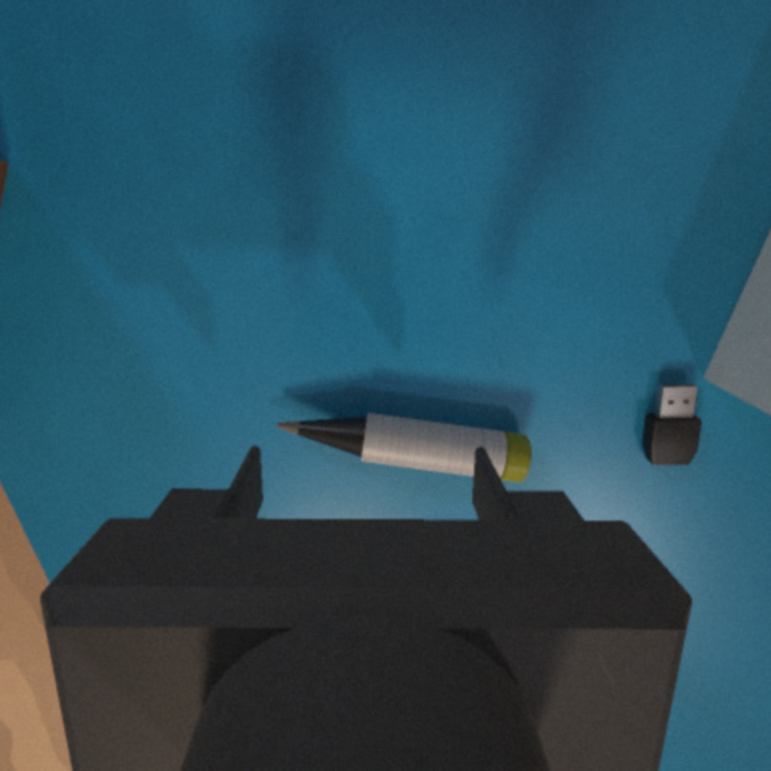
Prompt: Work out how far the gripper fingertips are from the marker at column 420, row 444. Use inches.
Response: 1.4 in

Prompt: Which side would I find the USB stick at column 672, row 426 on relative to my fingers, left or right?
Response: right

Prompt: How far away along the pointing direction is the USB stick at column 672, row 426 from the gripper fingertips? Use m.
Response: 0.037 m

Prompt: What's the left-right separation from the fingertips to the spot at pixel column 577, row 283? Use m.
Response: right 0.073 m

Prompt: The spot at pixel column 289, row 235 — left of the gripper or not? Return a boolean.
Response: true

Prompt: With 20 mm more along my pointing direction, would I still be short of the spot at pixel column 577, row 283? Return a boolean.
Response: true

